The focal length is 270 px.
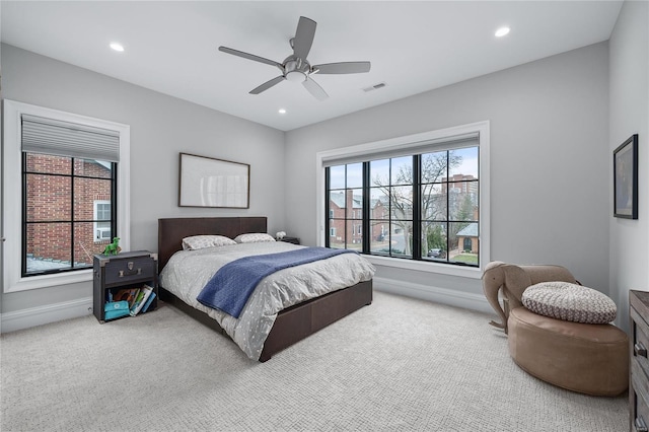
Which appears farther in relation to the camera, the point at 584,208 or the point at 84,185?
the point at 84,185

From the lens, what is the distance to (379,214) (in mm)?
4309

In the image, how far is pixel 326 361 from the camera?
2162mm

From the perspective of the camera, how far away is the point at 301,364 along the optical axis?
212cm

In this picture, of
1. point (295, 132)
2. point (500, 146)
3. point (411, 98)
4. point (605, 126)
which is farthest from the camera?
point (295, 132)

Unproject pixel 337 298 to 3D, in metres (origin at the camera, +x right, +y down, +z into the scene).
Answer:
(0.13, 0.87, 2.88)

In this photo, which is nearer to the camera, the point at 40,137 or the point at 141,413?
the point at 141,413

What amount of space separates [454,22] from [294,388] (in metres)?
3.11

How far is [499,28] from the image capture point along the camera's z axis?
2.39 metres

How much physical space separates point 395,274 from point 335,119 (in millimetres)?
2709

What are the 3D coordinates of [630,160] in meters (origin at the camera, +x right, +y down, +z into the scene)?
(2.16, -0.39, 1.93)

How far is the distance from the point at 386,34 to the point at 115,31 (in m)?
2.44

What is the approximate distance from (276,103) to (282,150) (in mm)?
1408

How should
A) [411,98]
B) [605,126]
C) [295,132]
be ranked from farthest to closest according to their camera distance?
[295,132] > [411,98] > [605,126]

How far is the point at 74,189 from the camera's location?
312cm

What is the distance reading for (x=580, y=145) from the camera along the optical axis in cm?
266

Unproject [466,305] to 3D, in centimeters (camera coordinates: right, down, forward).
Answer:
(172, 108, 330)

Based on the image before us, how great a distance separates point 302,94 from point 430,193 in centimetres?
220

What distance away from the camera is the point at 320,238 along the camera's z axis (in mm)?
4836

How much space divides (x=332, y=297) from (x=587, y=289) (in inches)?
81.3

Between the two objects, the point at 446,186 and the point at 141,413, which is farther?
the point at 446,186

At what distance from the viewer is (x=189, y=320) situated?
2939 millimetres

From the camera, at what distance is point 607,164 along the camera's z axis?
2.54 m
